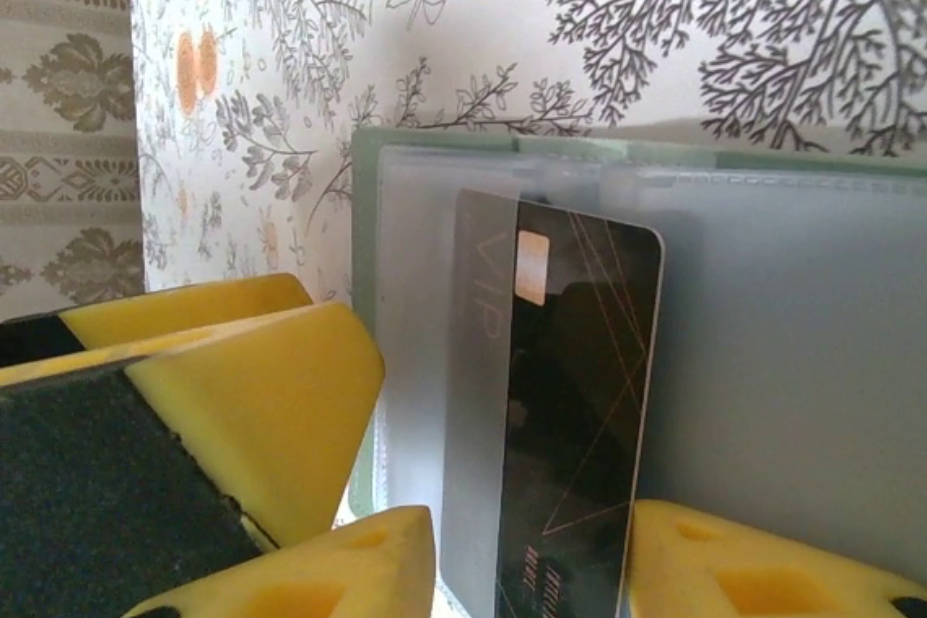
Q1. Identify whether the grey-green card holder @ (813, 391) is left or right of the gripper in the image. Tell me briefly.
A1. To reach the grey-green card holder @ (813, 391), the hand has to go right.

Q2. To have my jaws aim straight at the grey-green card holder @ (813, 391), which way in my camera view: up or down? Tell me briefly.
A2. In the gripper's camera frame, the direction toward the grey-green card holder @ (813, 391) is up.

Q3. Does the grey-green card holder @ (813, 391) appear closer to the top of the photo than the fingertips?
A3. Yes.

